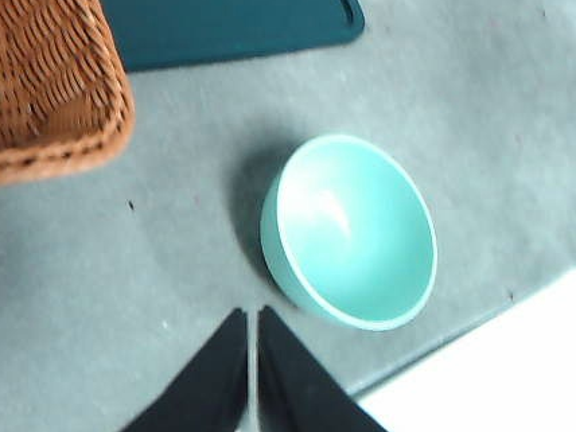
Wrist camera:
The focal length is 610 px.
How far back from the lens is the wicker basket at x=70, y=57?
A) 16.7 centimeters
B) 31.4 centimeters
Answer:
B
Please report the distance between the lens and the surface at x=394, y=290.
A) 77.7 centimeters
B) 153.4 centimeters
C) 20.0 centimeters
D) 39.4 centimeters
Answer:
D
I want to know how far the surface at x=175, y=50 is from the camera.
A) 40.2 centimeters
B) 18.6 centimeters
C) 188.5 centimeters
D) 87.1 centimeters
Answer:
A
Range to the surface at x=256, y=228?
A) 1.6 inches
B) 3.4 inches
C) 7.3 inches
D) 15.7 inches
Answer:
D
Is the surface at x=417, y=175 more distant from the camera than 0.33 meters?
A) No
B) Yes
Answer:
B
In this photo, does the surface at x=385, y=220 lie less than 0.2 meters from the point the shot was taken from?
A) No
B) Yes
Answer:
A
